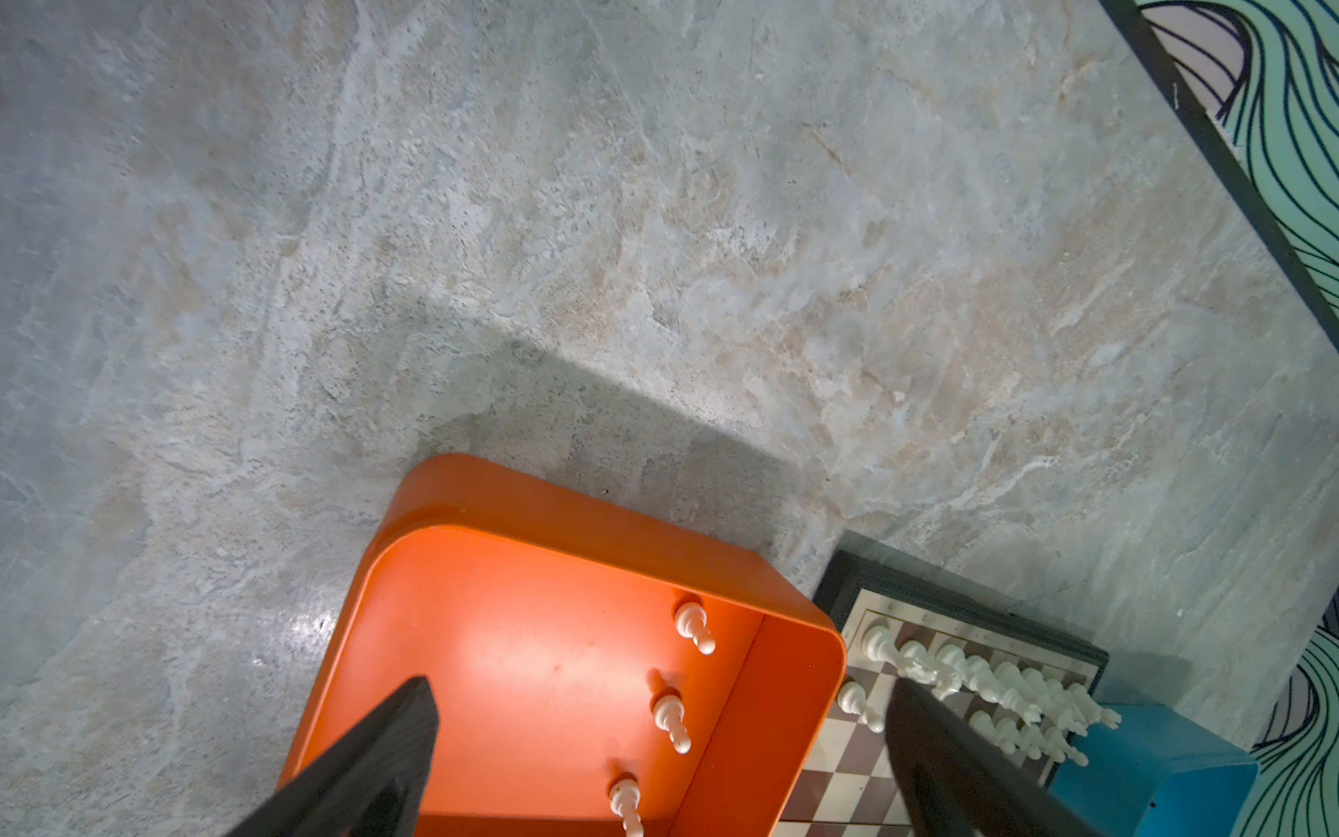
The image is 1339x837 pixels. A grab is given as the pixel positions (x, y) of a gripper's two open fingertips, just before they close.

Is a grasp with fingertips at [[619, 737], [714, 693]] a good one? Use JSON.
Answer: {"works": false, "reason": "blocked"}

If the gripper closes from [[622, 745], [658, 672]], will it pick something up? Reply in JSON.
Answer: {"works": false, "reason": "misses"}

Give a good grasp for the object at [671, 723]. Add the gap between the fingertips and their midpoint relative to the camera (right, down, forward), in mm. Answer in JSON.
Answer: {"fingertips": [[653, 750], [686, 679]], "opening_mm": 38, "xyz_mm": [5, 131, 232]}

